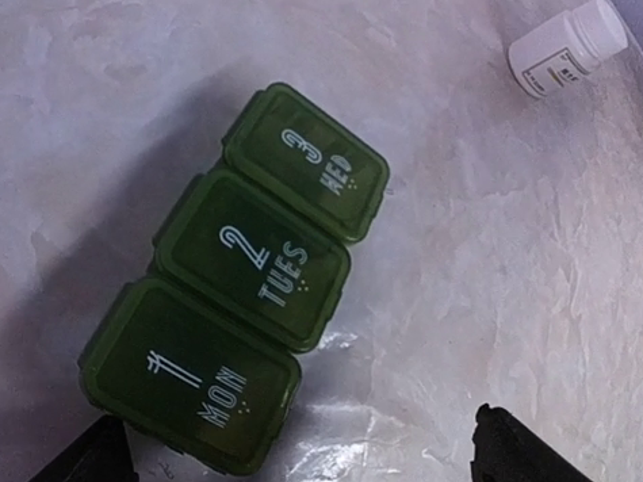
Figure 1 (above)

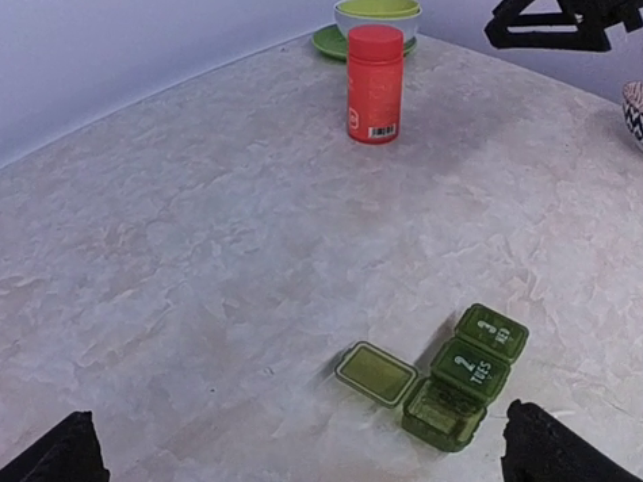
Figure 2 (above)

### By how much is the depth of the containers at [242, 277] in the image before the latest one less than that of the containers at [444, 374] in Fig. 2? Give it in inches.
5.5 inches

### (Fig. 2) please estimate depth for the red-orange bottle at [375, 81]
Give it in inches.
16.6 inches

